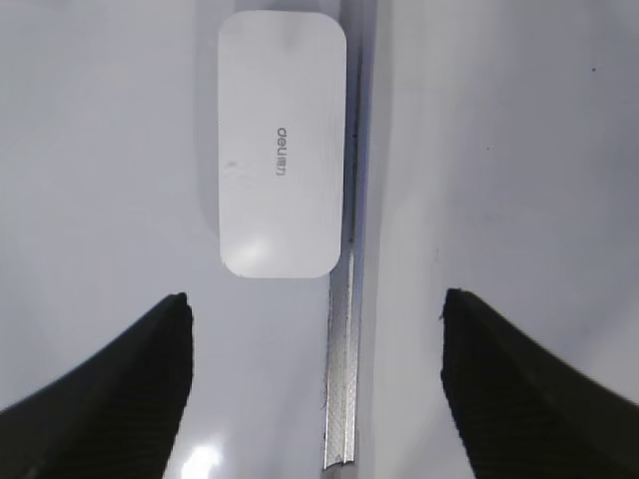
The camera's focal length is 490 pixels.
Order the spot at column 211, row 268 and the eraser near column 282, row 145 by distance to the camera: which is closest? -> the eraser near column 282, row 145
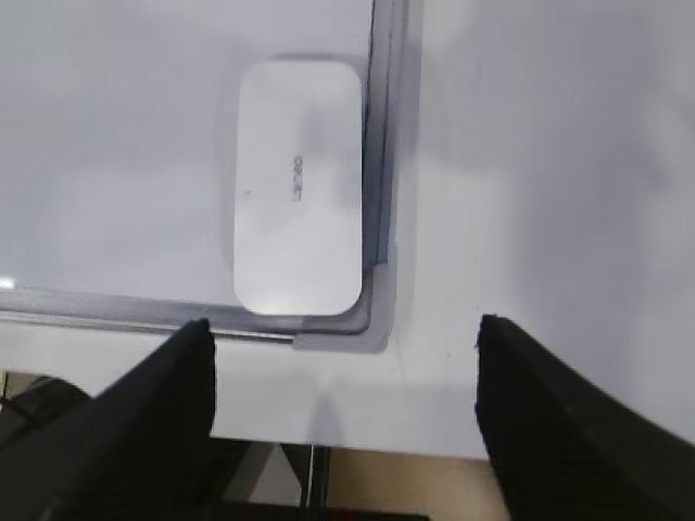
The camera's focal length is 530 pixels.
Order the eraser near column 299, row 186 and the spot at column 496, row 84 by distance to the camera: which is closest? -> the eraser near column 299, row 186
